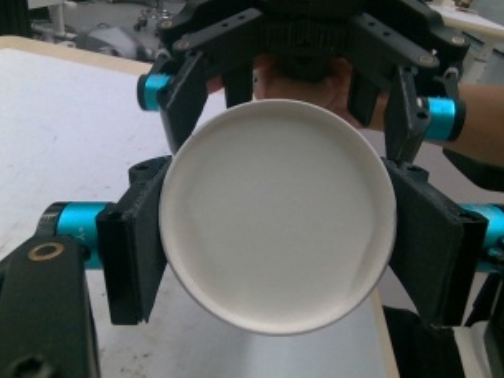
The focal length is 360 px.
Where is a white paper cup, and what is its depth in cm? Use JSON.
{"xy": [278, 210], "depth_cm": 9.3}
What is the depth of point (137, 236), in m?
0.07
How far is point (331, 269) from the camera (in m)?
0.09
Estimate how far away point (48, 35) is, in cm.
225.0
